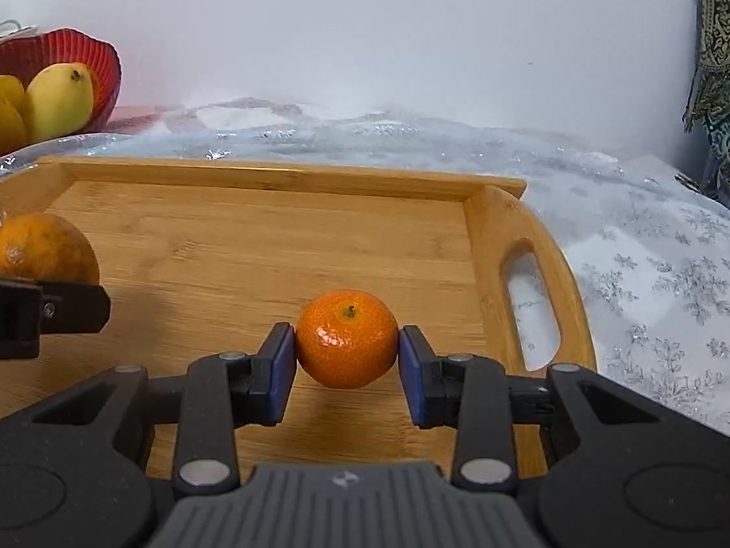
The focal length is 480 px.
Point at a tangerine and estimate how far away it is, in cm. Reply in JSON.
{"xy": [347, 335], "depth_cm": 13.9}
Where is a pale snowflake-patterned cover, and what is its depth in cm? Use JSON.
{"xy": [696, 320], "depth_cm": 23.3}
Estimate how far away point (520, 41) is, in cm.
54.6
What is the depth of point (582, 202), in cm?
35.8
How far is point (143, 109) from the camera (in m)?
0.597
